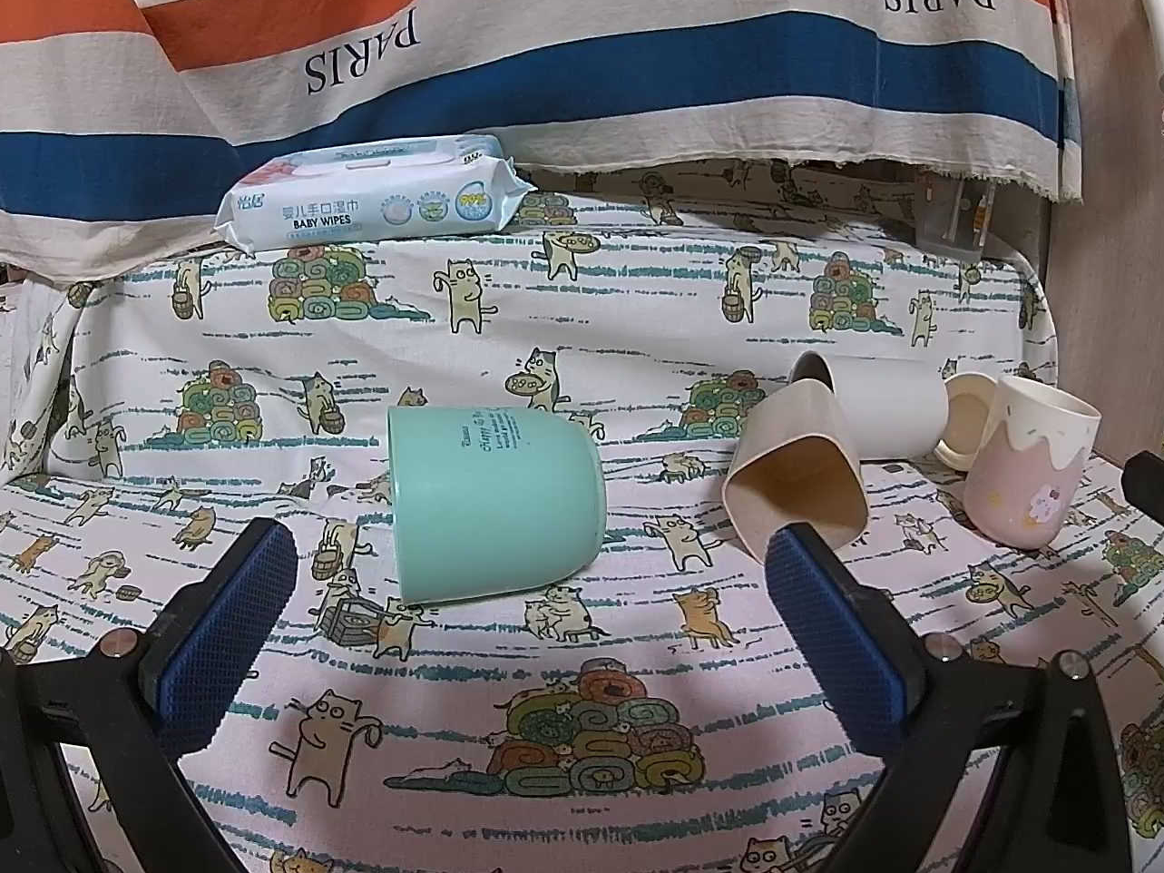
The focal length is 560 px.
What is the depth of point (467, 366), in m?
0.38
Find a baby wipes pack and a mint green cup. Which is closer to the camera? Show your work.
Baby wipes pack: at (411, 188), depth ≈ 34.1 cm
Mint green cup: at (496, 491), depth ≈ 21.5 cm
Depths: 21.5 < 34.1
Closer: mint green cup
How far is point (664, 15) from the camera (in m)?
0.35
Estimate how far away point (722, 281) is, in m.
0.38
